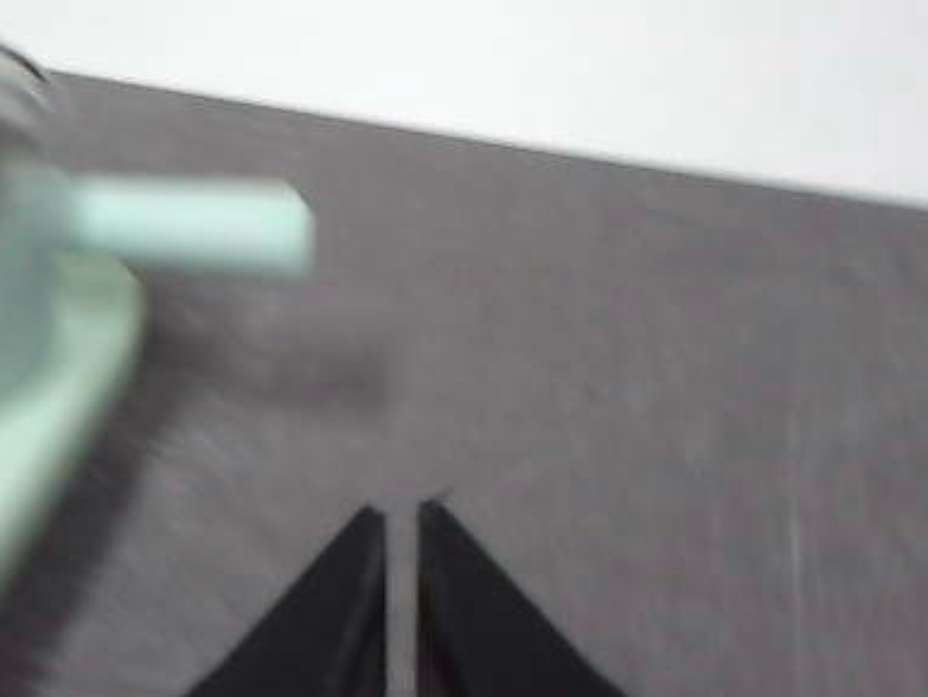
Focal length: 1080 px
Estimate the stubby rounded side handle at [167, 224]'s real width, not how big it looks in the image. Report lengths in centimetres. 3.1
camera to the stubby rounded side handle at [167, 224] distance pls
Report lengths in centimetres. 35.7
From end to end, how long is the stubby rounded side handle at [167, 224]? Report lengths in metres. 0.079
